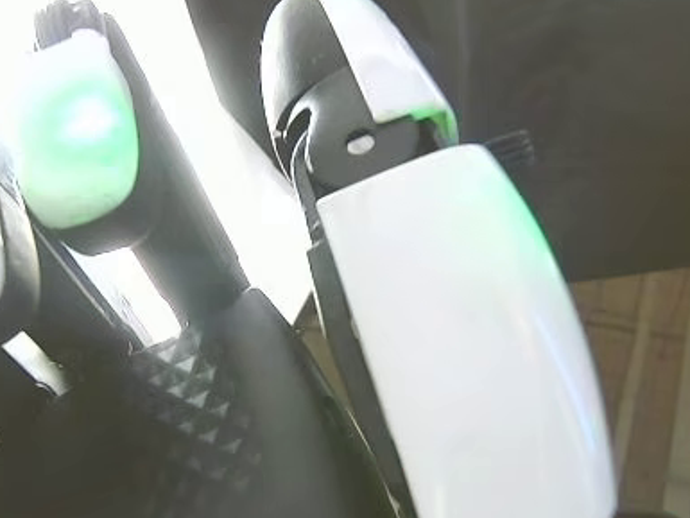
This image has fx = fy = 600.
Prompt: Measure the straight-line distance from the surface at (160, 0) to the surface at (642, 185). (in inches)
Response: 31.6 in

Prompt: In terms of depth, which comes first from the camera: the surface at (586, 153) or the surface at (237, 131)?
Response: Looks like the surface at (237, 131).

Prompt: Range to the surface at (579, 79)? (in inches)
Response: Looks like 35.8 in.

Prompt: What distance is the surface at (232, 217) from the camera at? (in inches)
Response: Roughly 26.6 in.

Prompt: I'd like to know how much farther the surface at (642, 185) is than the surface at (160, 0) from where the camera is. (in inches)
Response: 18.3 in.

